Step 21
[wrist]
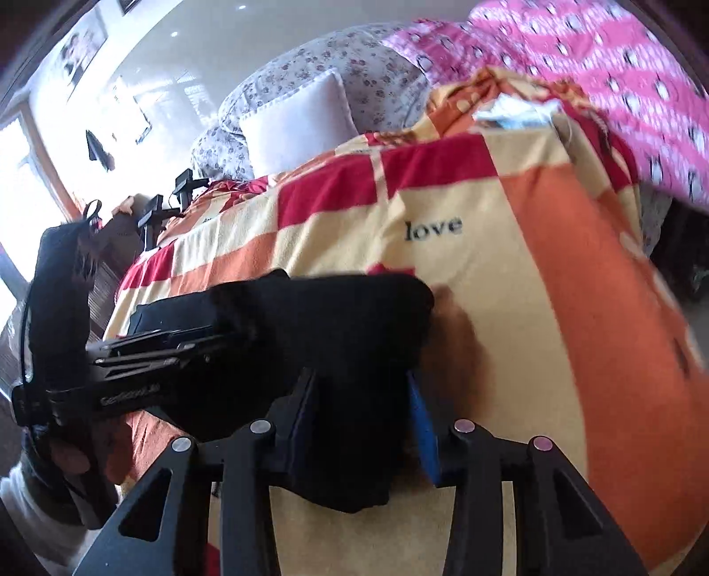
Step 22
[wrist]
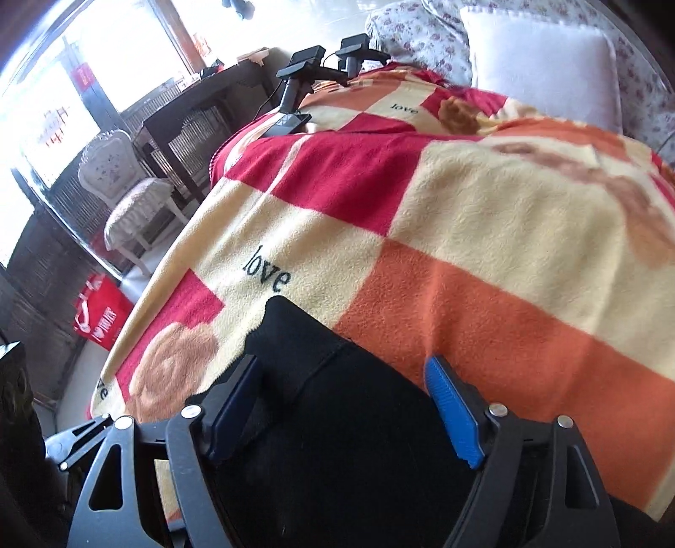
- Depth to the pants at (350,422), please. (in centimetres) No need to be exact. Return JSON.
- {"value_cm": 9}
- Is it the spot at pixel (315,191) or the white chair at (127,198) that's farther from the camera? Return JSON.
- {"value": "white chair at (127,198)"}
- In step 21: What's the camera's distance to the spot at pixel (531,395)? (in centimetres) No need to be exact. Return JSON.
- {"value_cm": 12}
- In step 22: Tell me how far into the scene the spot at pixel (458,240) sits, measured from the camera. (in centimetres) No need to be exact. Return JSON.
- {"value_cm": 13}
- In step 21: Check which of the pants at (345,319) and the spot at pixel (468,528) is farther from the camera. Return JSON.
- {"value": "pants at (345,319)"}
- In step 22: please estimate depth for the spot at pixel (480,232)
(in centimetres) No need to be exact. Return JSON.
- {"value_cm": 12}
